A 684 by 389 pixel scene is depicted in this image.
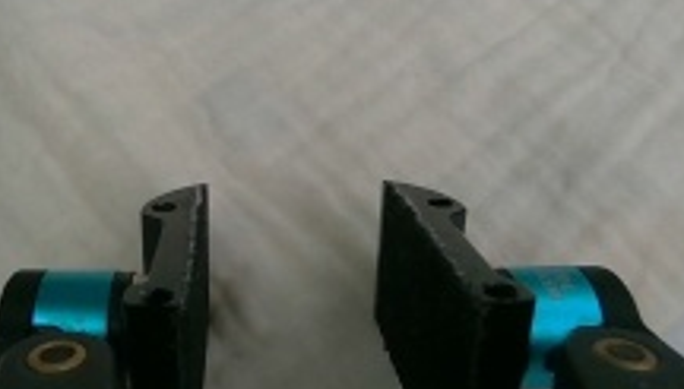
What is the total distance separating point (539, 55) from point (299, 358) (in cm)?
7.4

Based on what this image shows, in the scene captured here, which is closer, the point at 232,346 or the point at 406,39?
the point at 232,346

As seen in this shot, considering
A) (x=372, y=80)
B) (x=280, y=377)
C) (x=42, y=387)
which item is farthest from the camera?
(x=372, y=80)

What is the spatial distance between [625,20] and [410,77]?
4.4 cm

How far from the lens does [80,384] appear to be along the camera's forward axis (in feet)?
0.20

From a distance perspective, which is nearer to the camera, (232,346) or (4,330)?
(4,330)

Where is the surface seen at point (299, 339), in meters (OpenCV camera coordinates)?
(-0.007, 0.023, 0.109)

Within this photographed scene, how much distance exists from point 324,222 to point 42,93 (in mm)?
58

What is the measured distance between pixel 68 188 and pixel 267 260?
0.04 m

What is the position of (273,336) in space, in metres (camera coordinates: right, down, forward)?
(-0.011, 0.023, 0.108)

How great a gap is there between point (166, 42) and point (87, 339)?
79 millimetres

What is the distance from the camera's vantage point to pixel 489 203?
123 millimetres

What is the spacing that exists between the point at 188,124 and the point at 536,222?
0.205ft

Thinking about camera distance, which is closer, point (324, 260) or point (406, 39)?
point (324, 260)

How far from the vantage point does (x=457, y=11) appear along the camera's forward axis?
141 mm

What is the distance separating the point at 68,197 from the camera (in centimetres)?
11.5

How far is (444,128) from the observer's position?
12.9 centimetres

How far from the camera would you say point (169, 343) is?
0.07 metres

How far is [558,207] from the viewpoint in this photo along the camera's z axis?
0.408 feet

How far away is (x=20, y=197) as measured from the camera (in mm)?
114

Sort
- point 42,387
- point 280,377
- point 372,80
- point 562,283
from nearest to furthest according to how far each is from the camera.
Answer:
point 42,387, point 562,283, point 280,377, point 372,80

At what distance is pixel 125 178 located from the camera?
0.12 m

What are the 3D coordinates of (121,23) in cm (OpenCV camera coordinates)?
(-4.3, -3.4, 13.2)
